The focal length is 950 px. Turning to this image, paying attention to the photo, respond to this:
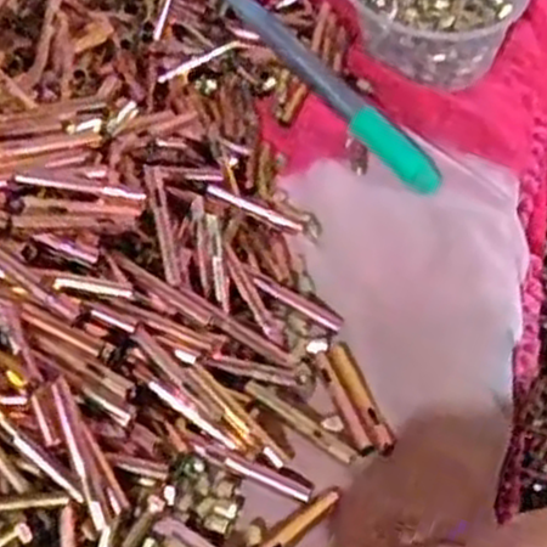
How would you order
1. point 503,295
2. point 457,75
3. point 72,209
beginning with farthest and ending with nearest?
1. point 457,75
2. point 503,295
3. point 72,209

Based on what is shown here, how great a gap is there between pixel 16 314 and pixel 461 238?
0.324m

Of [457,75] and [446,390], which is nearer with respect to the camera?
[446,390]

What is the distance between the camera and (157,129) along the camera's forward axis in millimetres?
721

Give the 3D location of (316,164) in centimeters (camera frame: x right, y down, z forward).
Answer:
(3.6, -8.9, 77.2)

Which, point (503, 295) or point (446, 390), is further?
point (503, 295)

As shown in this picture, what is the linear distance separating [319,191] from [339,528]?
28.9cm

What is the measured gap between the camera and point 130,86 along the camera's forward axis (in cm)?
81.2

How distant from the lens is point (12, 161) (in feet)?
1.998

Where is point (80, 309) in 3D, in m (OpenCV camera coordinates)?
(-0.111, 0.020, 0.560)

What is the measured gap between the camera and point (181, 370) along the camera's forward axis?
58.0cm

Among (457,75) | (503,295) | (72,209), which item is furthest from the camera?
(457,75)

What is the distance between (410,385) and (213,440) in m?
0.129

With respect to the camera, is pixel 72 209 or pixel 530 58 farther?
pixel 530 58

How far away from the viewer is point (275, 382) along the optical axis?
612 millimetres

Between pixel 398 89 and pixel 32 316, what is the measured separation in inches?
16.18

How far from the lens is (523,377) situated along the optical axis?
0.680 meters

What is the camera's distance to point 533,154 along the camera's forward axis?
0.776 metres

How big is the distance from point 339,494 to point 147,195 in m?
0.229

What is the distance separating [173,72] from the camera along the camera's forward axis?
83.6cm

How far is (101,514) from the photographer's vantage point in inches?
20.33

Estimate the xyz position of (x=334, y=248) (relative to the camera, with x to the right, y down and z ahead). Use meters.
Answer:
(0.045, -0.018, 0.689)

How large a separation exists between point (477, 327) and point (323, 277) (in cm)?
11.3
